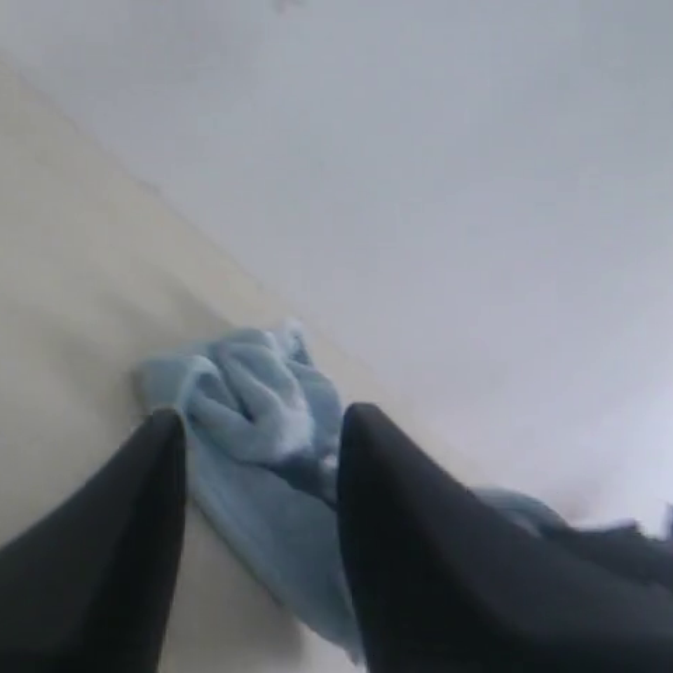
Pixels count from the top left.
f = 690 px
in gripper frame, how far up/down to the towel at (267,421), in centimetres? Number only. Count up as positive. -20.2
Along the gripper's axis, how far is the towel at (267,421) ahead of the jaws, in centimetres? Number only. 37.2
